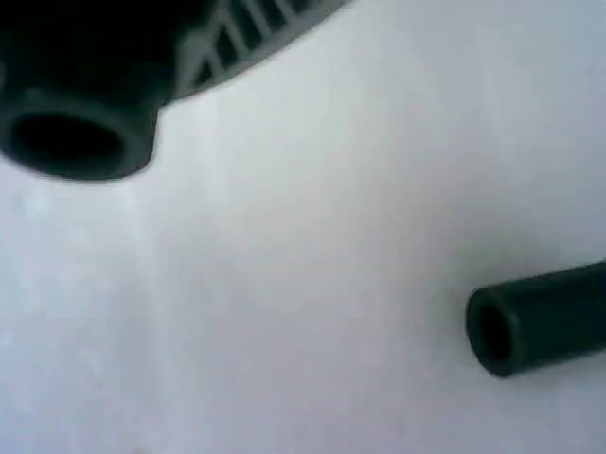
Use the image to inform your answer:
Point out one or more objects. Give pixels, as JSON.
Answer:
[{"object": "black sleeve", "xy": [80, 131]}]

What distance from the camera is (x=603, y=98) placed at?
17.2cm

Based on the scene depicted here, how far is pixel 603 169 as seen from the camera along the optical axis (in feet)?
0.580
